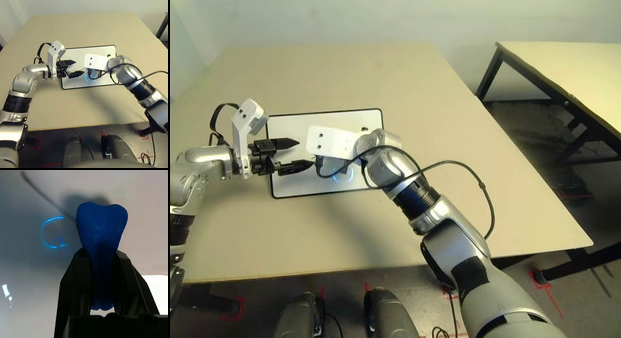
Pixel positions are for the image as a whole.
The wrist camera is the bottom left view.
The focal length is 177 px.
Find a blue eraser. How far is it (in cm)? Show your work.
Location: (102, 232)
Edge pixels: (94, 309), (103, 206)
Size in pixels = √((103 - 94)² + (309 - 206)²) = 103 px
True size ≈ 7.2 cm
Depth = focal length · true size / size in pixels = 177 · 7.2 / 103 = 12.4 cm
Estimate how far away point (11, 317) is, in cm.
15.6
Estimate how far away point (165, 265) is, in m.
0.19
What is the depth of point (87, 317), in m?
0.06
